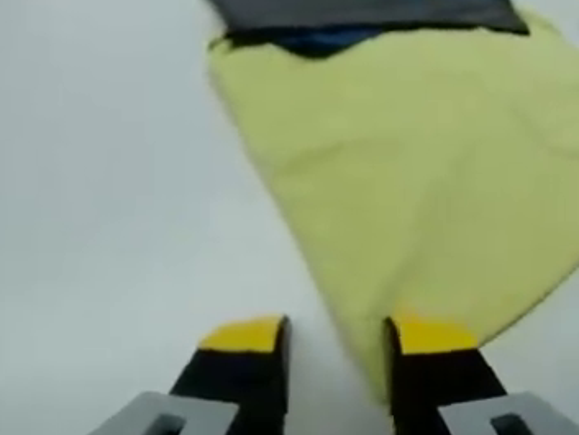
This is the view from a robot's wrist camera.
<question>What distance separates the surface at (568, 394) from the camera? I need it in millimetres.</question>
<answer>99 mm</answer>
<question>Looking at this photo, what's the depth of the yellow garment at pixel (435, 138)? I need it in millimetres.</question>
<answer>174 mm</answer>
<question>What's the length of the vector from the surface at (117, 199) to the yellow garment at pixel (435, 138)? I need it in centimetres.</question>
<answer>16.9 cm</answer>
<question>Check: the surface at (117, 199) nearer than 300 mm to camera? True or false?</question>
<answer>True</answer>
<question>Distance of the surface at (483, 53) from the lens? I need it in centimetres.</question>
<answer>22.3 cm</answer>
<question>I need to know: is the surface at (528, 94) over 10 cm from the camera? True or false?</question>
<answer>True</answer>
